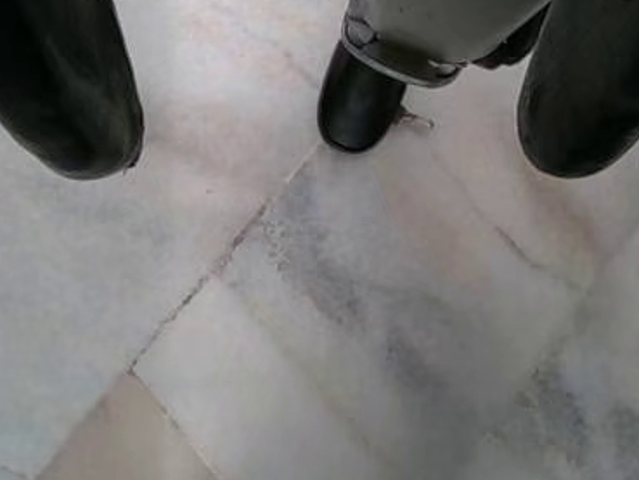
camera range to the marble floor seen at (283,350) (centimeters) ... 61.0
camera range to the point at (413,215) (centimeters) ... 61.1
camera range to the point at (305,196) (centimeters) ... 60.9
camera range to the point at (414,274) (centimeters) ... 61.2
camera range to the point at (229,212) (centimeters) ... 60.9
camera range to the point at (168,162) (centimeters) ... 60.7
